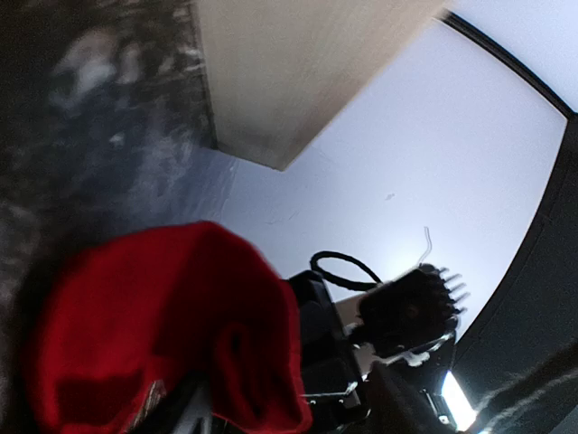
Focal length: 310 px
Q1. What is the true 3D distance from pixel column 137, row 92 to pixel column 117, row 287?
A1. The distance is about 1.7 inches.

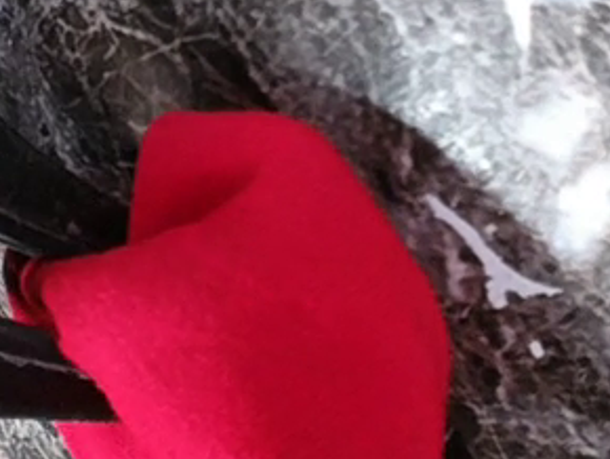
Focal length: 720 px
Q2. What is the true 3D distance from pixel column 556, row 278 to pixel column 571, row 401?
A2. The distance is about 0.6 inches.

